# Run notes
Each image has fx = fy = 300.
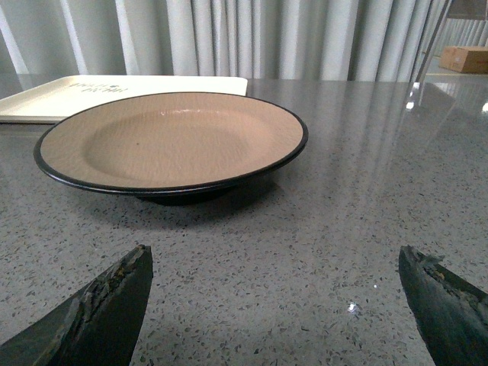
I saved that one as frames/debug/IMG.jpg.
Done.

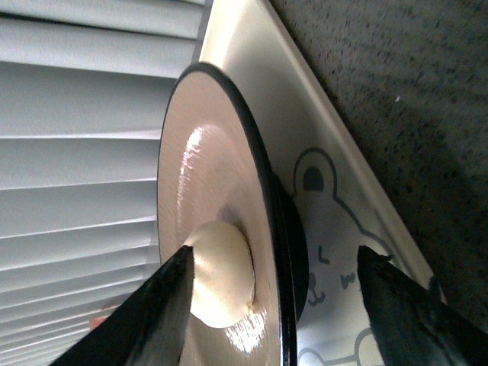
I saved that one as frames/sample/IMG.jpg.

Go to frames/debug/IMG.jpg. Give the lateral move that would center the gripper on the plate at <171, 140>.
left: 84 millimetres
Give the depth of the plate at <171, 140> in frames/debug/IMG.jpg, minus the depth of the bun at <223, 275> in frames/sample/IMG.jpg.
163 millimetres
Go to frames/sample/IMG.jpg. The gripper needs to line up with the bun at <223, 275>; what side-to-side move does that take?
left: 19 millimetres
